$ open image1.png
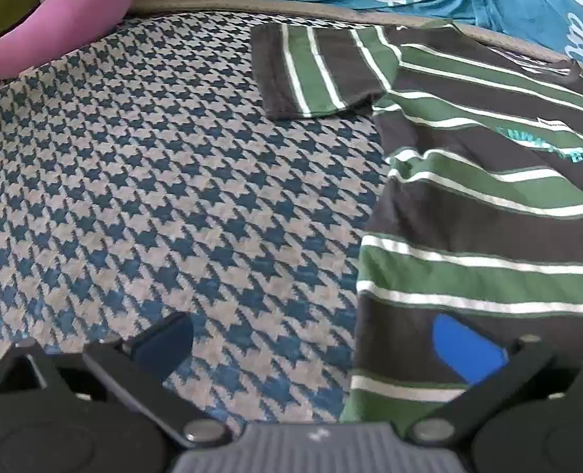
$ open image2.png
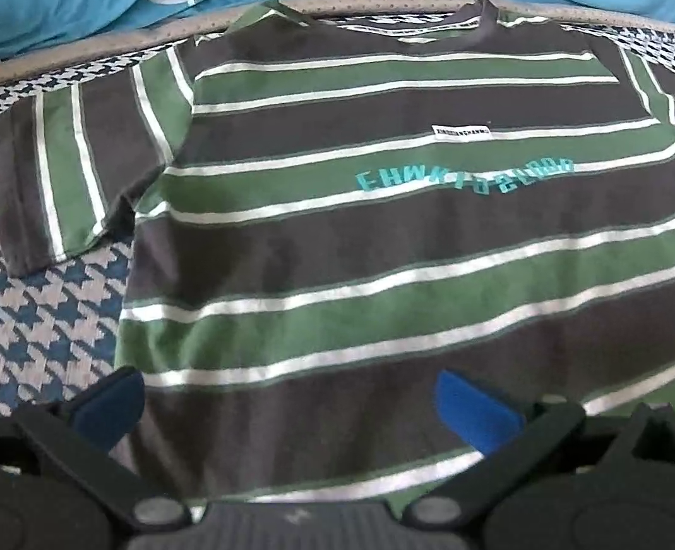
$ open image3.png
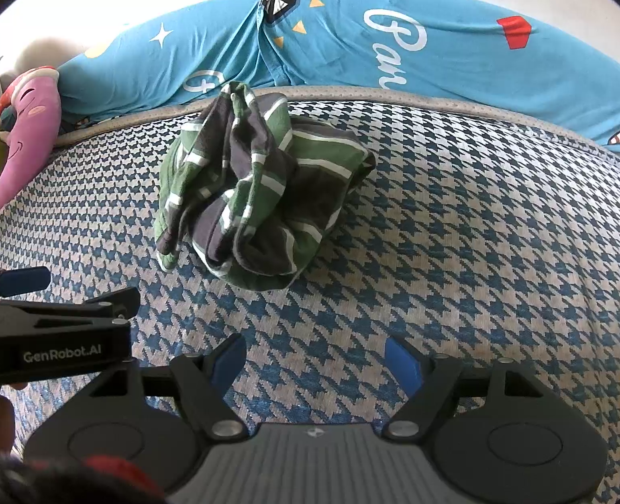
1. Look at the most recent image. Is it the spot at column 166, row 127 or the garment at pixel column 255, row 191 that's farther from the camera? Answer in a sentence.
Seen from the camera, of the spot at column 166, row 127 and the garment at pixel column 255, row 191 the further one is the spot at column 166, row 127.
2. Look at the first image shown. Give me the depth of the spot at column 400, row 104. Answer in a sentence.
Seen from the camera, the spot at column 400, row 104 lies at a depth of 30.1 cm.
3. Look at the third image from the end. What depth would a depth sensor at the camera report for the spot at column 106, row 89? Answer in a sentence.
The distance from the camera to the spot at column 106, row 89 is 32.8 cm.
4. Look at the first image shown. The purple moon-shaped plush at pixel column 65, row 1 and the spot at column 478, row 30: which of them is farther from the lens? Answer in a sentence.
For the purple moon-shaped plush at pixel column 65, row 1 versus the spot at column 478, row 30, the deeper object is the spot at column 478, row 30.
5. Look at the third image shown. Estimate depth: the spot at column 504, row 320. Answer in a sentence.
Looking through the camera, the spot at column 504, row 320 is about 18.1 cm away.
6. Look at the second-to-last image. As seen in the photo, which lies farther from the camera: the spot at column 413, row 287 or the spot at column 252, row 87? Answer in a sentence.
Comparing the spot at column 252, row 87 and the spot at column 413, row 287, the more distant object is the spot at column 252, row 87.
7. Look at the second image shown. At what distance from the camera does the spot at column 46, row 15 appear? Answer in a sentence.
From where the picture was taken, the spot at column 46, row 15 is about 32.3 cm away.
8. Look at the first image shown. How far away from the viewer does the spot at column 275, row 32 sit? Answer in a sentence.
Looking through the camera, the spot at column 275, row 32 is about 36.9 cm away.
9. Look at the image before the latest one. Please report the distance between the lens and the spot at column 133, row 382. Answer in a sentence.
Along the camera's viewing axis, the spot at column 133, row 382 is 11.8 cm out.
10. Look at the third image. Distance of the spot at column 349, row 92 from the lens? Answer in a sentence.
As far as I can tell, the spot at column 349, row 92 is 37.2 cm from the camera.
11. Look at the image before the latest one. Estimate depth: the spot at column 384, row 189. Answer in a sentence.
The spot at column 384, row 189 appears at a camera distance of 24.3 cm.
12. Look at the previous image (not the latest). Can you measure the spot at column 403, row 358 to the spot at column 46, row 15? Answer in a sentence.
A string stretched from the spot at column 403, row 358 to the spot at column 46, row 15 would measure 42.0 cm.
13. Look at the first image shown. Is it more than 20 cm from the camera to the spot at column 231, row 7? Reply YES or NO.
YES
